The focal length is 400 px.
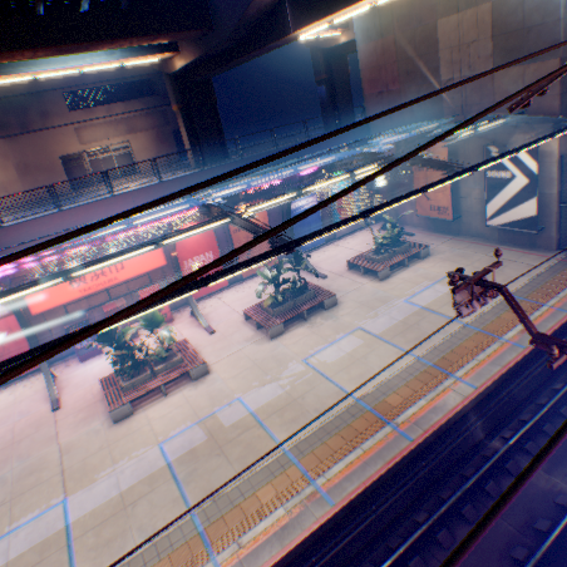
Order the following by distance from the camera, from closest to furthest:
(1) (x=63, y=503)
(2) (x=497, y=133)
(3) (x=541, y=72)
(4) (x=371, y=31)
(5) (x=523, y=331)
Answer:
(1) (x=63, y=503), (5) (x=523, y=331), (3) (x=541, y=72), (2) (x=497, y=133), (4) (x=371, y=31)

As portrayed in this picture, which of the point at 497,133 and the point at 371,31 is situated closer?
the point at 497,133

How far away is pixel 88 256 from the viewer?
1980cm

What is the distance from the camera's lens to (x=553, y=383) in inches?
568

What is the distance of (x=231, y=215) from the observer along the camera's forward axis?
11.7 m

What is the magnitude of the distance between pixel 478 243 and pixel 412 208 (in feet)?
18.2

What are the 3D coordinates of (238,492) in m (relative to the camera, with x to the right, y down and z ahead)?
(-1.24, 5.77, 11.83)

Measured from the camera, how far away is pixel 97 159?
128 ft

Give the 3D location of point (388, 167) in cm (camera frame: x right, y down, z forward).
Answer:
(64, -72, 240)

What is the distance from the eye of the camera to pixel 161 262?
70.9 ft

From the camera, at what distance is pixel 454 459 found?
41.6ft

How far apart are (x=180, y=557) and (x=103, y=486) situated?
12.9 feet

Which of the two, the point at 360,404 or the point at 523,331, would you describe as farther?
the point at 523,331

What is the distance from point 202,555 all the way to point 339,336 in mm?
9364

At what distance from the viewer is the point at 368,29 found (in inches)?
934

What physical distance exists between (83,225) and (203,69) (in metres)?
13.4

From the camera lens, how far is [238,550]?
10411 mm

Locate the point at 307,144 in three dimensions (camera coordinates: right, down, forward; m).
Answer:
(0.17, -0.97, 2.69)

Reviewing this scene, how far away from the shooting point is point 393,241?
2260 centimetres

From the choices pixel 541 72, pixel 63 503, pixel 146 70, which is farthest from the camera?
pixel 146 70

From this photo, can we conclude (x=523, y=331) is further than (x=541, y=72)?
No

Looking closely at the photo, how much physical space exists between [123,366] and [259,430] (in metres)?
6.07

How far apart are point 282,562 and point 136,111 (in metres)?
38.7
